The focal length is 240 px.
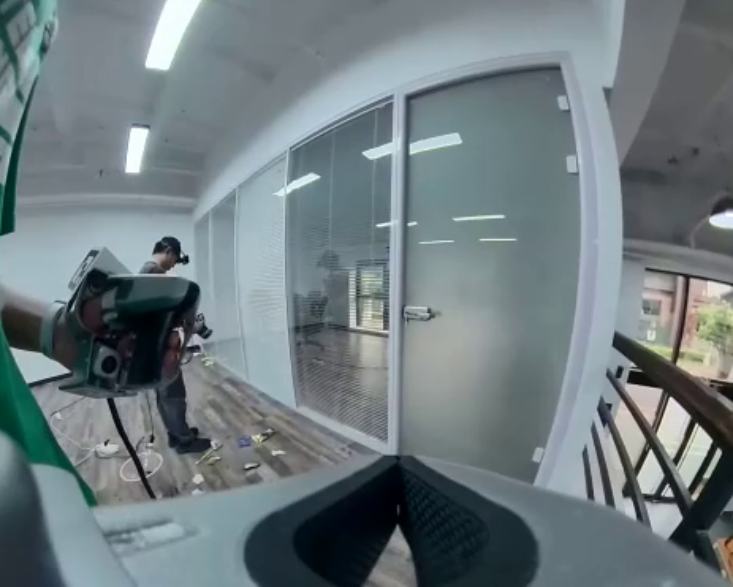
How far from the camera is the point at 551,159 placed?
2.750 feet

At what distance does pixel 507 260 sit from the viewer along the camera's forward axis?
98.5cm

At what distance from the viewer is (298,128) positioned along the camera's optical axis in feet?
6.307

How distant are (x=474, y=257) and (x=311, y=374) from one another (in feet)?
5.045

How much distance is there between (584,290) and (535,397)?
544mm

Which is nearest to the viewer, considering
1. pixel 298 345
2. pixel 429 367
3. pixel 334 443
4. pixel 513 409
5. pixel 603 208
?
pixel 603 208

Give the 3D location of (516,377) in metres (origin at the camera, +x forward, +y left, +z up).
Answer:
(0.944, -0.708, -0.383)

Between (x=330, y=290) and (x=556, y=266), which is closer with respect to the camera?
(x=556, y=266)

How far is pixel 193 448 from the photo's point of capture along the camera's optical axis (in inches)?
54.73

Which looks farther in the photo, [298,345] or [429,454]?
[298,345]

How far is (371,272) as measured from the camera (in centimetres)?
147.1

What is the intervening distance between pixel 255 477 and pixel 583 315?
200.0 cm

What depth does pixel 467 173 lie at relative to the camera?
3.598 ft

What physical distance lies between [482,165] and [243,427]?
2507 millimetres

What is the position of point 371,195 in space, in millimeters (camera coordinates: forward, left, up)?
(1459, -21, 605)

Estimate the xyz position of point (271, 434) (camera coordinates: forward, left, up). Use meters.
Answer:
(1.690, 0.802, -1.103)

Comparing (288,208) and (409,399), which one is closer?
(409,399)

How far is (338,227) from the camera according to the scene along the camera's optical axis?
1.642 meters

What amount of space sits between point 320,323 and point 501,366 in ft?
4.178

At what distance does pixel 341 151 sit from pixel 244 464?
2251 mm

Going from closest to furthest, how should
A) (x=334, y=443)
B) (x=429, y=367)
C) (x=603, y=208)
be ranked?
(x=603, y=208) < (x=429, y=367) < (x=334, y=443)

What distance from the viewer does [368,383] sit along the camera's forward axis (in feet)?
4.994

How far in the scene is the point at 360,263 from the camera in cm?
152.4
